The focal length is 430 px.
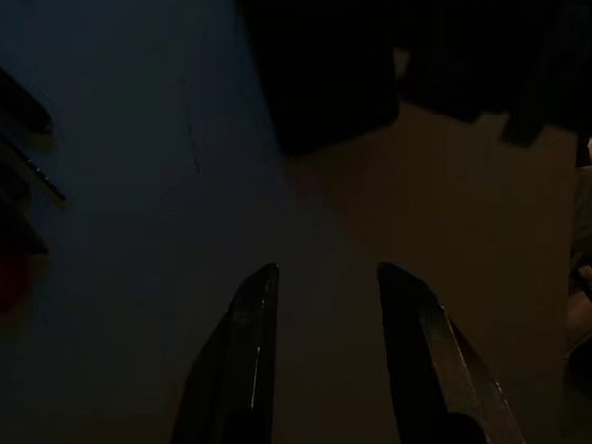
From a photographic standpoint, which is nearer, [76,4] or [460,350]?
[460,350]

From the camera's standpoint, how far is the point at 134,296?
7.54 inches

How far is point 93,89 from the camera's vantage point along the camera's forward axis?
16.2 cm

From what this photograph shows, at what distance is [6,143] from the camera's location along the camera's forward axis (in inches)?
5.94

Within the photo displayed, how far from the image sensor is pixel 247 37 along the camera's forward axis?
19.2cm

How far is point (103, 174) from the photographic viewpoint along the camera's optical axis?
6.79 inches

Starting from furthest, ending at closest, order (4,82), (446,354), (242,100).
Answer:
1. (242,100)
2. (4,82)
3. (446,354)

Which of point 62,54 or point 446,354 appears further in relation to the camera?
point 62,54

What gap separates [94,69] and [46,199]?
53 mm

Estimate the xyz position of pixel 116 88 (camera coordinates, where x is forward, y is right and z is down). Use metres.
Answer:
(0.167, -0.071, -0.053)

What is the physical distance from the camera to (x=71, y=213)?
0.557 ft

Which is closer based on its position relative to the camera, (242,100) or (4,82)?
(4,82)

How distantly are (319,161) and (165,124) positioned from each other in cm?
8.1

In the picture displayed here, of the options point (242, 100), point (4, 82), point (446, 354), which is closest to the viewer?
point (446, 354)

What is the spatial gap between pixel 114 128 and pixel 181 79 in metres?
0.04

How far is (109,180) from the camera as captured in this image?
0.572ft

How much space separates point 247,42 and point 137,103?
0.188 feet

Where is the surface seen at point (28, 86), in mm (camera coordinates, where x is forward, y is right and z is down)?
(150, -96, -48)

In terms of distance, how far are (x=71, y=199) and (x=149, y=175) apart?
0.105 feet

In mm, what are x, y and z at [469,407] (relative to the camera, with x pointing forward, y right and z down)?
(65, 27, 29)

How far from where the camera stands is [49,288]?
0.17 meters

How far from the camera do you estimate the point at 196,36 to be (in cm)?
18.0

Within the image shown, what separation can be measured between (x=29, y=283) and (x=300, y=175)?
0.13 meters
